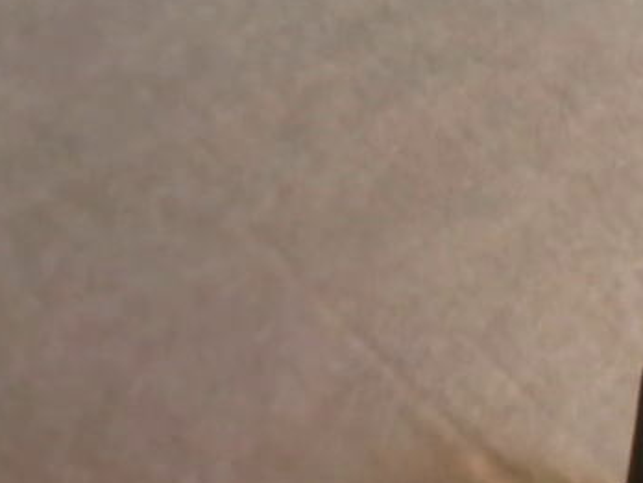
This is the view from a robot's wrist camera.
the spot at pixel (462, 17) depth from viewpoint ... 224 mm
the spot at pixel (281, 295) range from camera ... 156 mm
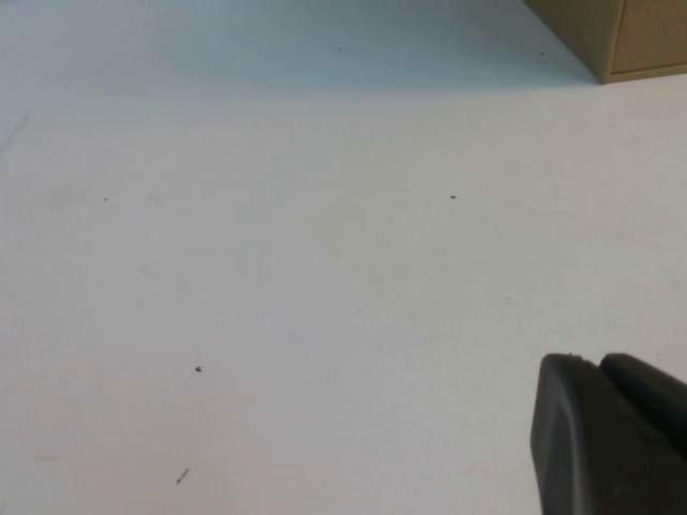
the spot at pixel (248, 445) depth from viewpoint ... 224 mm
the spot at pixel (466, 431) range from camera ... 221 mm
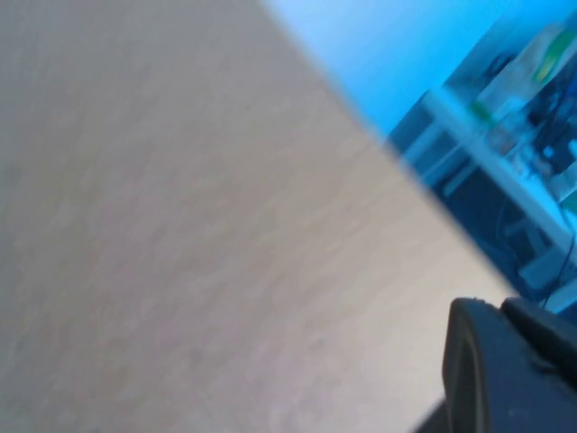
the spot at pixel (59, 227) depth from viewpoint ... 251 mm
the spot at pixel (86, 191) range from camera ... 270 mm
